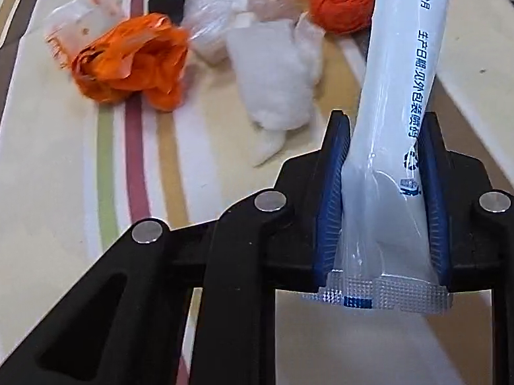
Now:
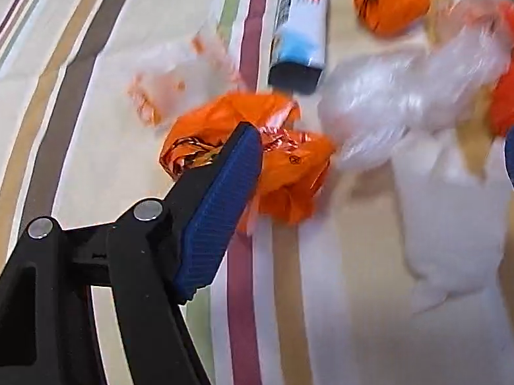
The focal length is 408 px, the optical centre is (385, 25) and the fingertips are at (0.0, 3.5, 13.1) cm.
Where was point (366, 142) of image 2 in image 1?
[209, 26]
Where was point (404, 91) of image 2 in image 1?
out of view
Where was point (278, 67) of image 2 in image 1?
[152, 1]
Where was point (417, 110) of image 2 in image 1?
[243, 0]
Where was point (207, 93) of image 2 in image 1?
[103, 31]
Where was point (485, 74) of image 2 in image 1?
out of view
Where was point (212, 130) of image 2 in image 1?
[104, 40]
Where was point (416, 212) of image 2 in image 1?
[242, 63]
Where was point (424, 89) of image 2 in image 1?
out of view
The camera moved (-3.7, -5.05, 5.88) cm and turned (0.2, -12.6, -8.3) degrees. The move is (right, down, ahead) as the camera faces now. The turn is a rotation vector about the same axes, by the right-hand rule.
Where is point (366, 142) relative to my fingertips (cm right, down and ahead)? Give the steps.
Same point in image 1: (209, 26)
Lens distortion: significant, but it mostly cancels in the depth
Without the rotation = (209, 26) rotated by (-0.2, 12.6, 8.3) degrees = (309, 10)
Parallax in y = 10 - 142 = -132 px
Pixels from centre = 10 - 25 = -15 px
Depth = (focal length * move down - pixels from centre * move ahead) / parallax = (408 * (-5.05) - (-15) * 5.88) / (-132) = (-2060.4 - (-88.2)) / (-132) = -1972.2 / (-132) = 14.9 cm
Right of the camera = (x - centre x) * depth / focal length = (366 - 385) * 14.9 / 408 = -0.7 cm
Down from the camera = (y - centre y) * depth / focal length = (142 - 25) * 14.9 / 408 = 4.3 cm
From the fingertips = (right, down, depth) - fingertips = (-0.7, 4.3, 14.9) - (0.0, 3.5, 13.1) = (-0.7, 0.8, 1.8) cm
Between the fingers? no
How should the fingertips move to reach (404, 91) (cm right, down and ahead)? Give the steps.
Same point in image 1: out of view, so can't triangulate
Estimated depth ≈ 15.1 cm
Right of the camera = (x - centre x) * depth / focal length = (404 - 385) * 15.1 / 408 = 0.7 cm
Down from the camera = (y - centre y) * depth / focal length = (91 - 25) * 15.1 / 408 = 2.4 cm
From the fingertips = (right, down, depth) - fingertips = (0.7, 2.4, 15.1) - (0.0, 3.5, 13.1) = (0.7, -1.1, 2.0) cm
Between the fingers? no
